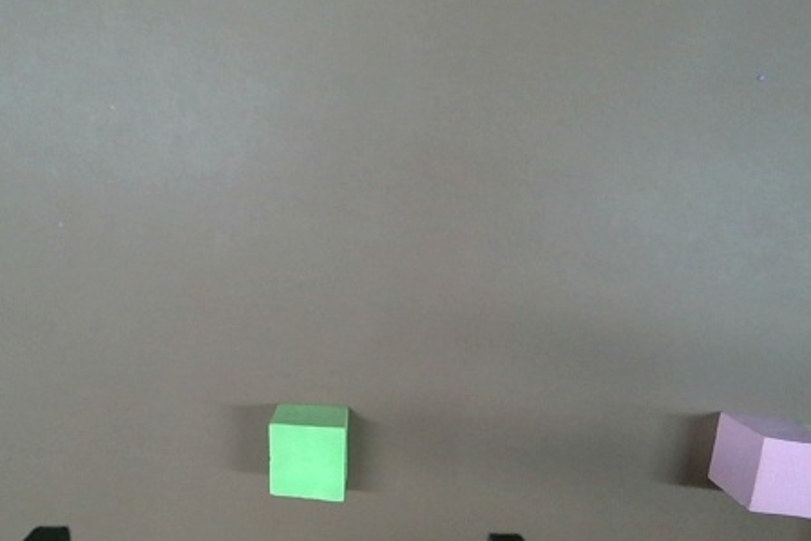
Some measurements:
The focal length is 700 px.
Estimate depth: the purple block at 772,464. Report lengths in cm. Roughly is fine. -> Looks like 53 centimeters.
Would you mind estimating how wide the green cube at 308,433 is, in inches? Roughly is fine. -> Something like 2 inches.
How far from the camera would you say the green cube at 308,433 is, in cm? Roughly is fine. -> 54 centimeters from the camera.
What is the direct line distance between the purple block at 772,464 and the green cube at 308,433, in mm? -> Around 352 millimeters.
